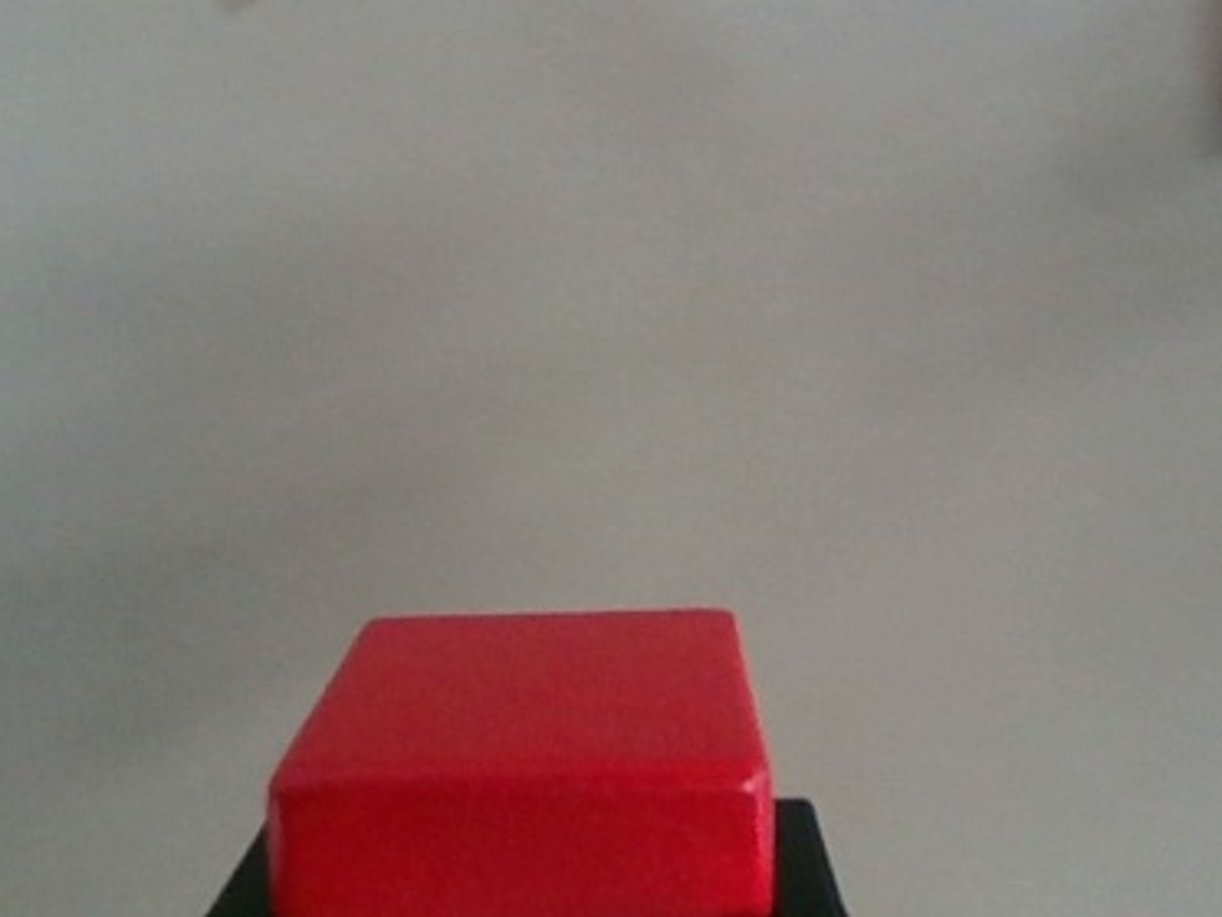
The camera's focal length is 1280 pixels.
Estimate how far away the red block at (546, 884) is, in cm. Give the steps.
Physical span ≈ 5.0 cm
Opposite edges: (274, 884), (770, 884)
Span in pixels = 770 - 274 = 496 px
Depth = focal length × physical span / span in pixels = 1280 × 5.0 / 496 = 12.9 cm
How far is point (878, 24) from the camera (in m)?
0.353
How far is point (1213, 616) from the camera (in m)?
0.419
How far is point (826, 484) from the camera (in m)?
0.391
